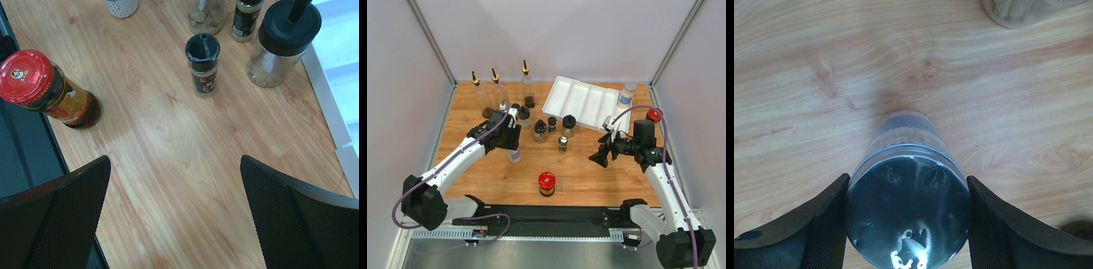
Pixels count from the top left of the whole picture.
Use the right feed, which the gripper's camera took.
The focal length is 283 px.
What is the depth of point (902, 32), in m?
0.242
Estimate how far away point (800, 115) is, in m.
0.256
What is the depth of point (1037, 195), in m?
0.284
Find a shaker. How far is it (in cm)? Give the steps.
Pixel: (908, 228)
Edge pixels: (848, 186), (970, 200)
Span in pixels = √((970 − 848)² + (200 − 186)²) = 123 px
Real span ≈ 5.1 cm
Depth = focal length × real span / span in pixels = 283 × 5.1 / 123 = 11.7 cm
